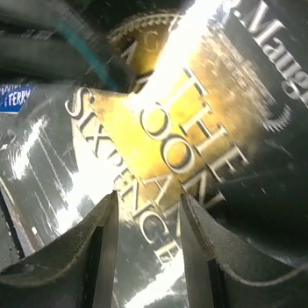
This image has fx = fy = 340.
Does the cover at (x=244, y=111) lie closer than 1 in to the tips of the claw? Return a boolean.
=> False
